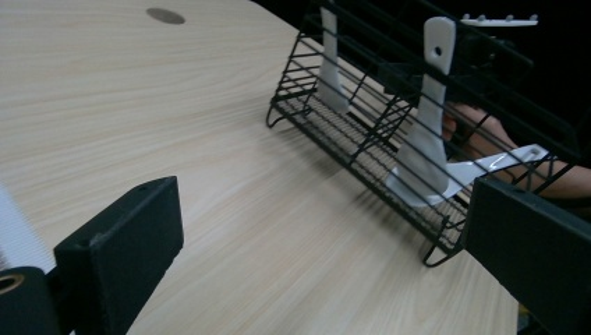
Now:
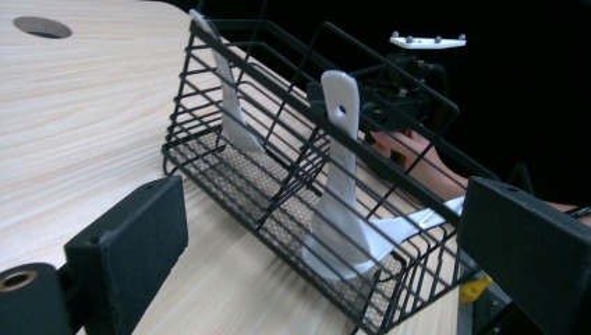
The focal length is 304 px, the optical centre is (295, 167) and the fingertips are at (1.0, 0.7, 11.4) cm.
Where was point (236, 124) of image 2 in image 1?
[327, 87]
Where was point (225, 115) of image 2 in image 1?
[318, 79]
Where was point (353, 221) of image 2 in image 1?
[438, 149]
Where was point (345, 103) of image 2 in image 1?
[442, 44]
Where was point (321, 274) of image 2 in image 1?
[405, 199]
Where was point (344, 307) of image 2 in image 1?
[424, 228]
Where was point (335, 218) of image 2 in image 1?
[422, 147]
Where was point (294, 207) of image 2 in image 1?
[377, 153]
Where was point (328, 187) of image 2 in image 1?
[417, 119]
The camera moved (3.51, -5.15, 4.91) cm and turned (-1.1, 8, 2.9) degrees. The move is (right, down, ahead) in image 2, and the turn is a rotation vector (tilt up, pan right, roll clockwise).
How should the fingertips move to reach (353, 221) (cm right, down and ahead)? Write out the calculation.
In image 1: (438, 149)
Lens distortion: small
Corrected for the turn = (438, 149) rotated by (1.1, -8, -2.9) degrees = (388, 138)
Disparity in y = 138 − 221 = -83 px
Pixels from centre = 138 − 167 = -29 px
Depth = (focal length × move down − pixels from centre × move ahead) ÷ disparity = (304 × (-5.15) − (-29) × 4.91) ÷ (-83) = (-1565.6 − (-142.39)) ÷ (-83) = -1423.21 ÷ (-83) = 17.1 cm
Right of the camera = (x − centre x) × depth ÷ focal length = (353 − 295) × 17.1 ÷ 304 = 3.3 cm
Down from the camera = (y − centre y) × depth ÷ focal length = (221 − 167) × 17.1 ÷ 304 = 3.0 cm
From the fingertips = (right, down, depth) − fingertips = (3.3, 3.0, 17.1) − (1.0, 0.7, 11.4) = (2.3, 2.3, 5.7) cm
Would the fingertips close on that exact spot? no
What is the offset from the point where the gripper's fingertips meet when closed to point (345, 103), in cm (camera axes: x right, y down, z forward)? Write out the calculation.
In image 1: (442, 44)
Lens distortion: small
Corrected for the turn = (442, 44) rotated by (1.1, -8, -2.9) degrees = (387, 38)
Disparity in y = 38 − 103 = -65 px
Pixels from centre = 38 − 167 = -129 px
Depth = (focal length × move down − pixels from centre × move ahead) ÷ disparity = (304 × (-5.15) − (-129) × 4.91) ÷ (-65) = (-1565.6 − (-633.39)) ÷ (-65) = -932.21 ÷ (-65) = 14.3 cm
Right of the camera = (x − centre x) × depth ÷ focal length = (345 − 295) × 14.3 ÷ 304 = 2.4 cm
Down from the camera = (y − centre y) × depth ÷ focal length = (103 − 167) × 14.3 ÷ 304 = -3.0 cm
From the fingertips = (right, down, depth) − fingertips = (2.4, -3.0, 14.3) − (1.0, 0.7, 11.4) = (1.4, -3.7, 2.9) cm
Would the fingertips close on that exact spot? no
